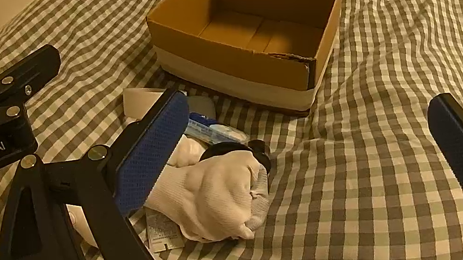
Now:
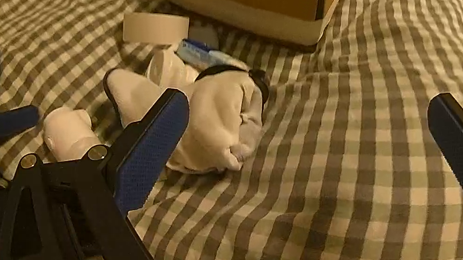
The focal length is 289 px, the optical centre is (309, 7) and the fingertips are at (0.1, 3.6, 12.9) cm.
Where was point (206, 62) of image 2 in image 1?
[207, 135]
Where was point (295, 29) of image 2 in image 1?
[289, 98]
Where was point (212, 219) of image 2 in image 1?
out of view
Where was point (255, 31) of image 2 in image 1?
[249, 100]
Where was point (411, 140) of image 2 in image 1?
[403, 204]
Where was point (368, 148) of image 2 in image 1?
[366, 214]
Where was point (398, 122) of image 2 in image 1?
[391, 188]
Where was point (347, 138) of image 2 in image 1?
[347, 206]
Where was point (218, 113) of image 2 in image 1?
[230, 193]
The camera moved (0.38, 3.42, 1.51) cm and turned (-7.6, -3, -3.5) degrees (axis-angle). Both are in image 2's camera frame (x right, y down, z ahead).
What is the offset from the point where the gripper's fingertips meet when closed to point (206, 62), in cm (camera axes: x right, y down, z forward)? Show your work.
Same point in image 1: (207, 135)
Lens distortion: too large to triangulate
Depth: about 25.1 cm
Right of the camera: about -9.6 cm
Down from the camera: about 5.1 cm
From the fingertips = (right, down, depth) - fingertips = (-9.6, 5.1, 25.1) - (0.1, 3.6, 12.9) = (-9.7, 1.5, 12.2) cm
Would closing now pinch that exact spot? no
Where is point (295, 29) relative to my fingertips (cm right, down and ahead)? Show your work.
Same point in image 1: (289, 98)
Lens distortion: too large to triangulate
Depth: about 30.0 cm
Right of the camera = (x - centre x) * depth / focal length = (295 - 309) * 30.0 / 289 = -1.5 cm
Down from the camera = (y - centre y) * depth / focal length = (29 - 7) * 30.0 / 289 = 2.3 cm
From the fingertips = (right, down, depth) - fingertips = (-1.5, 2.3, 30.0) - (0.1, 3.6, 12.9) = (-1.6, -1.3, 17.1) cm
Would closing now pinch that exact spot? no
